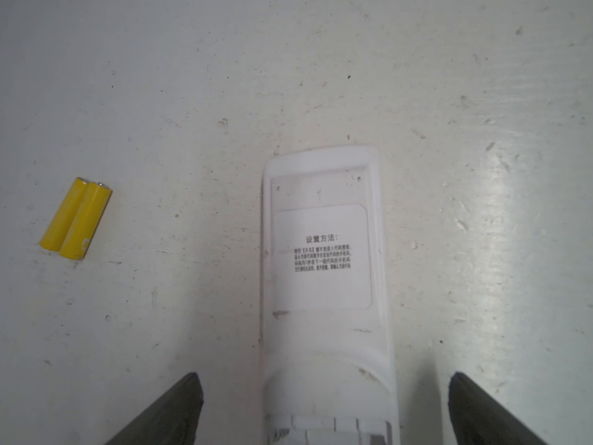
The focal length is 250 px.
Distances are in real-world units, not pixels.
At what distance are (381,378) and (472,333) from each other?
0.043 metres

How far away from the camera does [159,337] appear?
0.139m

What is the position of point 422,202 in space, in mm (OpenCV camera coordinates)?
(59, -9, 112)

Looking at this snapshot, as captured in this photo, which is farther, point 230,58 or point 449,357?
point 230,58

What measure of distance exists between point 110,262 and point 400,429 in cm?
17.2

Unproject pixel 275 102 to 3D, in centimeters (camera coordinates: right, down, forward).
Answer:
(-1.0, -6.1, 14.4)

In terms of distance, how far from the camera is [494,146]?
0.107 m

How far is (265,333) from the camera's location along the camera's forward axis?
0.110 metres

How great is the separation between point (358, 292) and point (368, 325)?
0.042 feet

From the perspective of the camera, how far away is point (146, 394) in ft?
0.443

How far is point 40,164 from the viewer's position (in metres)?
0.190

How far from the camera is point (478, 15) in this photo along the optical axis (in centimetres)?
12.1

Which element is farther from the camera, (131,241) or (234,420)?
(131,241)

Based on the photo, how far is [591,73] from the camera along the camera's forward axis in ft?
0.334

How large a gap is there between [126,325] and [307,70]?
6.54 inches

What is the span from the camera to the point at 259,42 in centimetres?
15.5

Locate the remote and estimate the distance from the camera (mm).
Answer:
(324,339), 101 mm

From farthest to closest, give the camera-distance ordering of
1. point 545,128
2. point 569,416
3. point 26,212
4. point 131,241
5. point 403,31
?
point 26,212
point 131,241
point 403,31
point 545,128
point 569,416
